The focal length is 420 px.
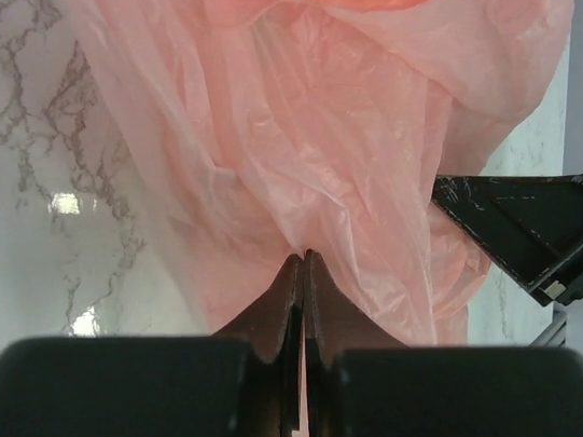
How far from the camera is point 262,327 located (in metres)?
0.086

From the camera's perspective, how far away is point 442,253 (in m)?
0.243

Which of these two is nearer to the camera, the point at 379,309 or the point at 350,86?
the point at 379,309

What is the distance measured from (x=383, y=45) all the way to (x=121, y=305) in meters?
0.168

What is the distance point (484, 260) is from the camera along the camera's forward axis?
25.3cm

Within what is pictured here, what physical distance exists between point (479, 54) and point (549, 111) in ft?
1.119

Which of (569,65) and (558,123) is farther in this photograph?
(569,65)

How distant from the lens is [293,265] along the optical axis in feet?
0.441

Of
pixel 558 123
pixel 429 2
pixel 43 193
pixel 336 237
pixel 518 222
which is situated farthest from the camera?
pixel 558 123

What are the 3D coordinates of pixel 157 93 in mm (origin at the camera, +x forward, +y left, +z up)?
(152, 48, 45)

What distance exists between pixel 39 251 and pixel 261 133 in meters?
0.091

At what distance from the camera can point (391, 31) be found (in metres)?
0.202

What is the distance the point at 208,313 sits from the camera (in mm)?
193

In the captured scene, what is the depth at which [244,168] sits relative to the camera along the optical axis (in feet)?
0.548

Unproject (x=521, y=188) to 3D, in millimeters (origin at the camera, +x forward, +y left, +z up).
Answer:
(224, -125, 16)

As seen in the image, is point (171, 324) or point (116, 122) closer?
point (116, 122)

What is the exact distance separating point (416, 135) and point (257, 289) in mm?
112

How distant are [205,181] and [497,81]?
0.575 feet

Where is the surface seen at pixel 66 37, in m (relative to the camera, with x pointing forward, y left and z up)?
(0.144, 0.076, 0.061)

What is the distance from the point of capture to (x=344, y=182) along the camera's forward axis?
184 millimetres

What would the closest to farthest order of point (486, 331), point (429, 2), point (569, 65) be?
point (429, 2) → point (486, 331) → point (569, 65)

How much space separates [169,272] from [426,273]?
11.3cm

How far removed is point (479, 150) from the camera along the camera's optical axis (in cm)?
26.1
